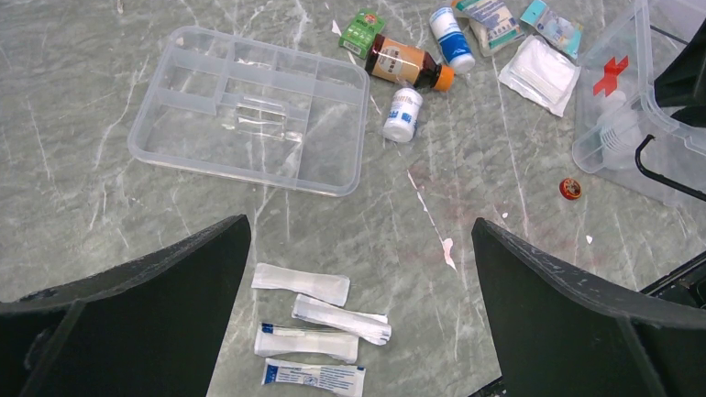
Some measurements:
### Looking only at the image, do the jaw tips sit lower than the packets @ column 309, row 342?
No.

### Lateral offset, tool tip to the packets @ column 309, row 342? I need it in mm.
48 mm left.

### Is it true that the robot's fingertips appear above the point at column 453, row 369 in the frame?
Yes.

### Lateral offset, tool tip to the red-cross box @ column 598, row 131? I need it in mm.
268 mm right.

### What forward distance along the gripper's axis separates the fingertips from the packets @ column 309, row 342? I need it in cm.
1.9 cm in the pointing direction.

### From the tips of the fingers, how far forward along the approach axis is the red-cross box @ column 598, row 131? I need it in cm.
26.2 cm.

